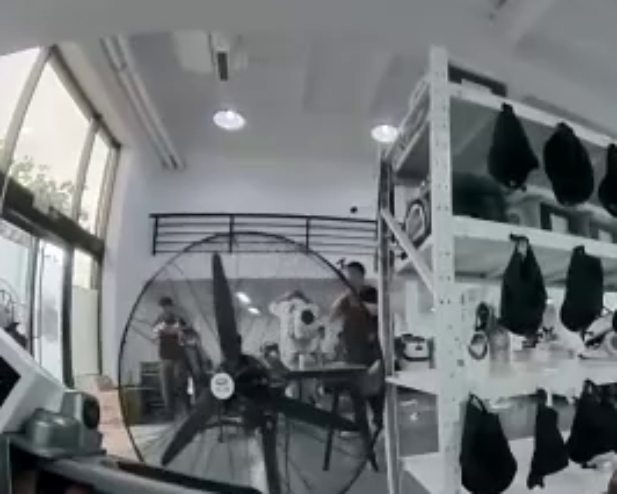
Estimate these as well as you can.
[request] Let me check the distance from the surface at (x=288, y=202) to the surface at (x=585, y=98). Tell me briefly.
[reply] 5.76 meters
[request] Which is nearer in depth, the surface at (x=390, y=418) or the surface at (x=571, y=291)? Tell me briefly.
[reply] The closer one is the surface at (x=571, y=291).
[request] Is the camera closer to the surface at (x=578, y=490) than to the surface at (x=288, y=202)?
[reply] yes
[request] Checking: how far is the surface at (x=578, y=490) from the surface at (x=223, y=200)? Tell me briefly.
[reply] ~7.35 meters
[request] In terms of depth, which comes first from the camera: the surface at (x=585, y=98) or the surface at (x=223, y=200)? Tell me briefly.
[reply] The surface at (x=585, y=98) is nearer.
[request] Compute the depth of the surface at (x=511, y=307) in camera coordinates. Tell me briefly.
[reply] I'd estimate 0.79 meters.
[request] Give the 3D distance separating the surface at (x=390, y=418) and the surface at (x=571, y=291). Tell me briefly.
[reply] About 0.86 meters, straight-line.
